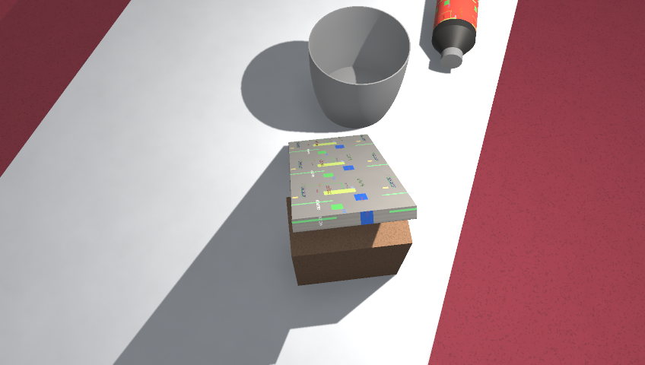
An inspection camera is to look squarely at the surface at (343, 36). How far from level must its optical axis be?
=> About 4°
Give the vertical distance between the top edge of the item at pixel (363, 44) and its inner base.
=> About 105 millimetres
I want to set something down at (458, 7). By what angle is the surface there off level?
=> About 6°
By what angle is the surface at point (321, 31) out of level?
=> About 89°
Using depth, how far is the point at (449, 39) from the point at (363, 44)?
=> About 122 millimetres
